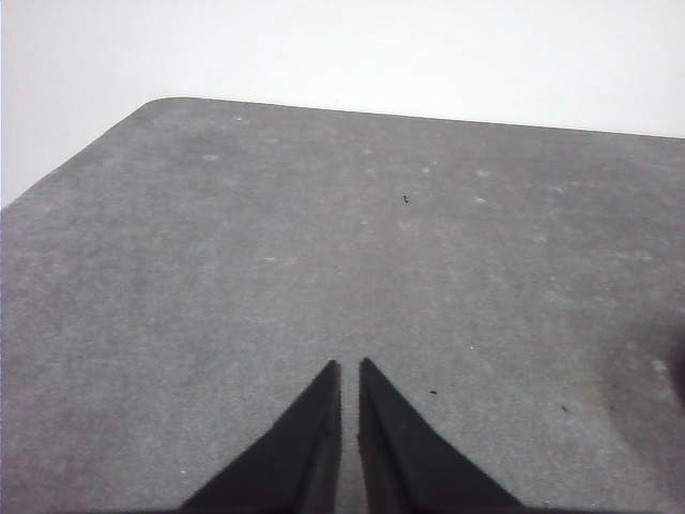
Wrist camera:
- depth order the point at <396, 301> vs the point at <21, 402> - farther: The point at <396, 301>.
- 3D dist the point at <21, 402> to the point at <573, 244>: 416 mm.
- closer: the point at <573, 244> or the point at <573, 308>: The point at <573, 308>.
- viewer distance to the point at <120, 169>: 486 mm.
- Distance (the point at <120, 169>, the point at <573, 308>): 430 mm.
- nearest pick (the point at <153, 450>, the point at <46, 49>): The point at <153, 450>.
- 3D dist the point at <153, 450> to the point at <46, 49>: 650 mm.
